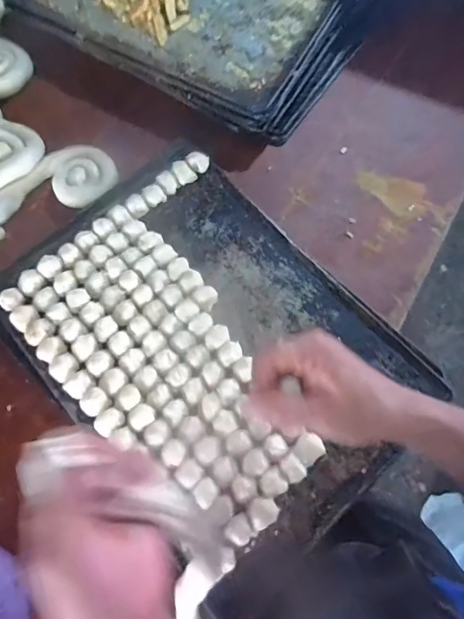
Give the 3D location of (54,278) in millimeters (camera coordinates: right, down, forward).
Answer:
(-210, -38, 500)

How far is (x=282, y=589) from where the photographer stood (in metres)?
0.43

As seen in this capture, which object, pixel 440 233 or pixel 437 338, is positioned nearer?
pixel 440 233

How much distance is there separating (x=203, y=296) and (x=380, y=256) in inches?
9.64

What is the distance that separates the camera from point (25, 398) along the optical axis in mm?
500

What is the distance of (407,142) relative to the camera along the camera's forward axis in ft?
2.25

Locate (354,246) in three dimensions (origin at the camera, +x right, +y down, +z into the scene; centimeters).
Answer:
(16.1, -8.5, 58.2)

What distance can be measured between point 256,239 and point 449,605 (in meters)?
0.39

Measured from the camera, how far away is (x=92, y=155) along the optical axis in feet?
1.90

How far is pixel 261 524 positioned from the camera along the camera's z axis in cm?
43.6

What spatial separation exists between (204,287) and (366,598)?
0.32m

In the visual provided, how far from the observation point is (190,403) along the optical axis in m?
0.47

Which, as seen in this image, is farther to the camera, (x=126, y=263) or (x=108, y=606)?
(x=126, y=263)

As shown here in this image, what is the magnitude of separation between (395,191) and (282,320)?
0.26m

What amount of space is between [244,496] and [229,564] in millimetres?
61

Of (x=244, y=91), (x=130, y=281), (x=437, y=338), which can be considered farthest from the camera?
(x=437, y=338)

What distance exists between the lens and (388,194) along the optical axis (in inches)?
23.71

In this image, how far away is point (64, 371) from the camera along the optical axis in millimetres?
465

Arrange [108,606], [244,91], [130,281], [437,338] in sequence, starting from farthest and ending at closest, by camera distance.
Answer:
[437,338] > [244,91] > [130,281] > [108,606]

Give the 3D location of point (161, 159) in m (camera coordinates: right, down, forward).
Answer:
(-0.096, -0.204, 0.572)

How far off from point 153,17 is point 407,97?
402 mm

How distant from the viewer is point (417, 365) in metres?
0.50

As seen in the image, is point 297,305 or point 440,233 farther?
point 440,233
